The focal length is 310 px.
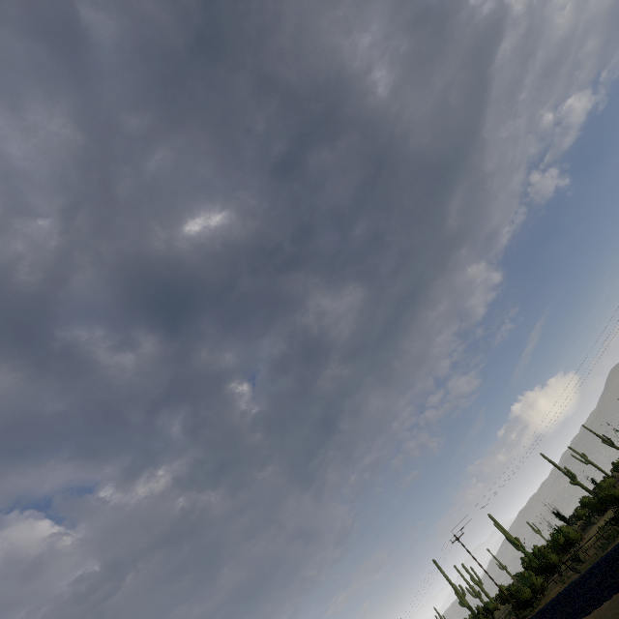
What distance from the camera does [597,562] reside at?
2241 cm

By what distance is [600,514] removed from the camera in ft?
116

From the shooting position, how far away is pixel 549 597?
2725 cm

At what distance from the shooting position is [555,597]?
25.1 metres

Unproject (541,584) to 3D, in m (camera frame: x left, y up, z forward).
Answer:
(-22.14, -26.30, 29.58)

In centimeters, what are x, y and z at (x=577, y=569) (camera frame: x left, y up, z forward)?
(-2118, -2049, 2442)

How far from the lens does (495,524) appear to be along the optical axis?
160 feet

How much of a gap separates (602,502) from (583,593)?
2384 centimetres

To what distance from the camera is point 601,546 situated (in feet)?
77.4

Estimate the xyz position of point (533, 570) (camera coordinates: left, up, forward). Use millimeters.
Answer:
(-29028, -33793, 40125)

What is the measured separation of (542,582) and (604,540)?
28.9 feet

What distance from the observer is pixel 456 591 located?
180 feet

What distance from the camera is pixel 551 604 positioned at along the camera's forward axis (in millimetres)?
24484
